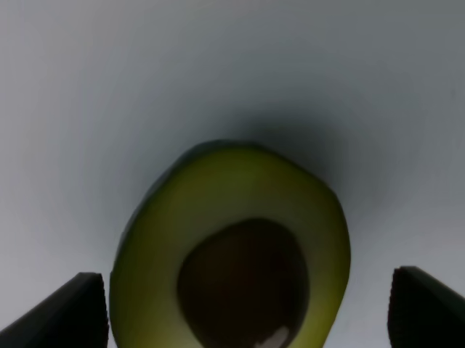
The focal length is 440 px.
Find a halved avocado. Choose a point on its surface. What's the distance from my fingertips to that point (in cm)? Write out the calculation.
Where the fingertips would meet: pixel (248, 284), depth ≈ 12.4 cm
Halved avocado: pixel (232, 254), depth ≈ 10.4 cm
Ahead = object depth - fingertip depth = 10.4 - 12.4 = -2.0 cm
Right of the fingertips ≈ -0.4 cm
Down from the fingertips ≈ -1.2 cm
Total distance = sqrt(ahead^2 + right^2 + down^2) = sqrt((-2.0)^2 + (-0.4)^2 + (-1.2)^2) = 2.4 cm
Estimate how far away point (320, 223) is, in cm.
11.1
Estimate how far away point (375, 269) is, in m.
0.160
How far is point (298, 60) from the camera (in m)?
0.137
